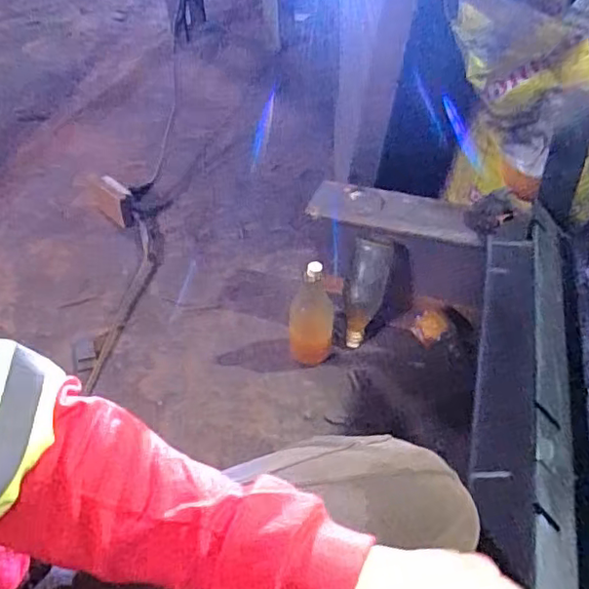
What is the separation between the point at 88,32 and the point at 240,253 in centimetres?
124.4

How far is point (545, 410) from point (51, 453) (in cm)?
40.5

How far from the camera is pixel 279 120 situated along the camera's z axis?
1522 mm

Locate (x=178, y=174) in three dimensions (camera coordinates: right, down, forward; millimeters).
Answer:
(-264, -277, 1352)

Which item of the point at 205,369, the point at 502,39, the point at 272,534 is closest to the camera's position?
the point at 272,534

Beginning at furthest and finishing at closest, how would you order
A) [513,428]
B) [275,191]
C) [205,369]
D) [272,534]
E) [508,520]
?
[275,191], [205,369], [513,428], [508,520], [272,534]

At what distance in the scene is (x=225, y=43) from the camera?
197.0 cm

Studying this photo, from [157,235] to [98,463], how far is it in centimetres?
91.5

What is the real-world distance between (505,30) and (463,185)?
0.354 meters

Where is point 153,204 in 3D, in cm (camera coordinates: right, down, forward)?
(-29.9, -19.3, 126.0)

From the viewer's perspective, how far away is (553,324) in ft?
1.994

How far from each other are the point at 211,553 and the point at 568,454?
0.352m

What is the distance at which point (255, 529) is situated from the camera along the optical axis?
0.297m

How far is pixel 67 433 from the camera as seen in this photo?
317 millimetres

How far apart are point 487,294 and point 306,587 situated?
528 millimetres

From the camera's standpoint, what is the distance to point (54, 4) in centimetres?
227.2

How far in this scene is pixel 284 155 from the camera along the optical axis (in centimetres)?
140.2

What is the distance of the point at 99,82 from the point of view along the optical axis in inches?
64.85

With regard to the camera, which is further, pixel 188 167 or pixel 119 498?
pixel 188 167

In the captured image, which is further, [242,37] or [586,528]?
[242,37]

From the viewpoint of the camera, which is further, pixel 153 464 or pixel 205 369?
pixel 205 369

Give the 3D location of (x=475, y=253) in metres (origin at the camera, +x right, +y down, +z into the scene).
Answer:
(0.280, -0.065, 0.902)

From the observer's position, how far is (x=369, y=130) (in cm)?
111.5
